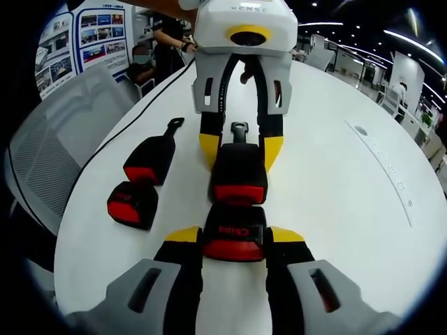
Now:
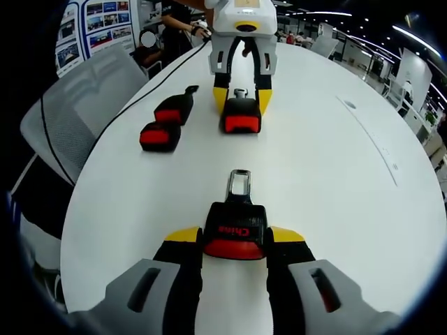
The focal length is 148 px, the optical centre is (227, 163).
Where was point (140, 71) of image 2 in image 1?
[124, 95]
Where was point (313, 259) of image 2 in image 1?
on the gripper
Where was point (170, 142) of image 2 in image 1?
[143, 220]
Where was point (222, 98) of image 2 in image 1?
[213, 148]
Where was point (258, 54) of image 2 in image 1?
[265, 83]
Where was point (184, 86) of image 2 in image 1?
[168, 119]
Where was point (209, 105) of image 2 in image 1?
[196, 151]
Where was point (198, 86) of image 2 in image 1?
[183, 120]
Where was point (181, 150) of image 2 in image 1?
[159, 227]
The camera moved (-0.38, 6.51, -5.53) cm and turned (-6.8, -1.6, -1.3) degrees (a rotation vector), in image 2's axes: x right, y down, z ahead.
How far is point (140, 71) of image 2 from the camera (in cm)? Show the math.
Same point in image 1: (124, 95)
Lens distortion: too large to triangulate
Depth by eye ≈ 38.7 cm
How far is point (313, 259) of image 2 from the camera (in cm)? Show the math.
Same point in image 1: it moves with the camera, so can't triangulate
Depth by eye ≈ 5.8 cm
